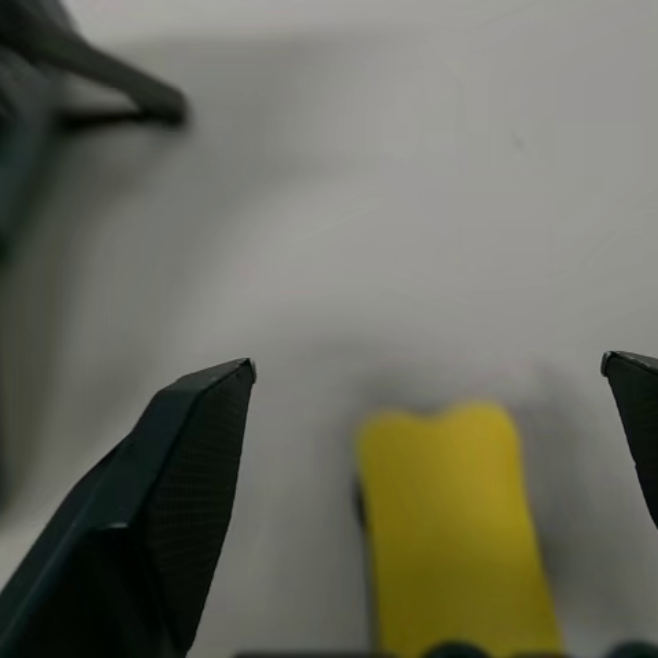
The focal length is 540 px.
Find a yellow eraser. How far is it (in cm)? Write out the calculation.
Location: (454, 528)
Endpoints: (369, 544), (534, 527)
Size in the image = sqrt((534 - 369)**2 + (544 - 527)**2) = 166 px
True size ~ 3.3 cm
Depth = focal length * true size / size in the image = 540 * 3.3 / 166 = 10.7 cm
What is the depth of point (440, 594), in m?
0.101
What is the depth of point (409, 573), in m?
0.103
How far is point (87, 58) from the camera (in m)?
0.138
